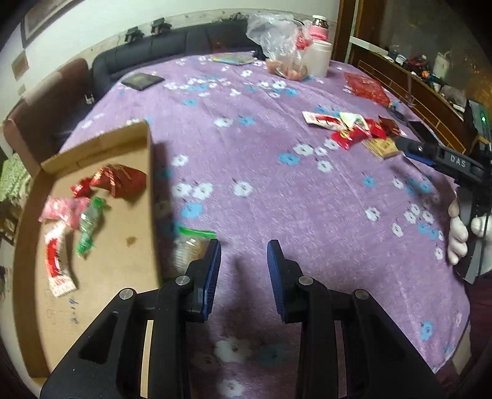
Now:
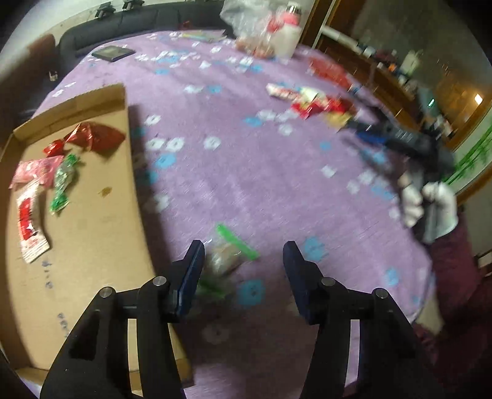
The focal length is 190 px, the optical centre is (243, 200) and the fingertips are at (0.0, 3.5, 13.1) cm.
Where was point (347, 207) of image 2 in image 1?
[388, 256]
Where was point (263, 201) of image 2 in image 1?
[297, 256]
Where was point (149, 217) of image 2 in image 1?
[173, 273]
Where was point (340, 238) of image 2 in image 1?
[378, 294]
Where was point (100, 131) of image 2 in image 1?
[122, 176]
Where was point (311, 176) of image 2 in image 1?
[353, 222]
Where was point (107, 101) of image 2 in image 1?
[131, 140]
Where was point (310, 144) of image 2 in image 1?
[353, 181]
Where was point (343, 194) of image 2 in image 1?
[386, 240]
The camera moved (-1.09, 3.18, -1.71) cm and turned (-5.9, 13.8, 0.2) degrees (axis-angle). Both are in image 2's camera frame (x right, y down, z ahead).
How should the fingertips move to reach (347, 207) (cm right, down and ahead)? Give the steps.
In image 1: (388, 256)
Lens distortion: too large to triangulate
Depth by eye ≈ 19.8 cm
Right of the camera ≈ 12.1 cm
Down from the camera ≈ 0.8 cm
Offset = (right, down, depth) - fingertips = (12.1, 0.8, 19.8) - (0.0, 3.5, 13.1) = (12.1, -2.7, 6.7) cm
Would the fingertips close on that exact spot? no
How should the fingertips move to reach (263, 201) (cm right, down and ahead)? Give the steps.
In image 1: (297, 256)
Lens distortion: too large to triangulate
Depth by eye ≈ 17.8 cm
Right of the camera = (x - centre x) · depth / focal length = (263 - 243) · 17.8 / 190 = 1.9 cm
Down from the camera = (y - centre y) · depth / focal length = (201 - 200) · 17.8 / 190 = 0.1 cm
Offset = (right, down, depth) - fingertips = (1.9, 0.1, 17.8) - (0.0, 3.5, 13.1) = (1.9, -3.4, 4.7) cm
Would the fingertips close on that exact spot? no
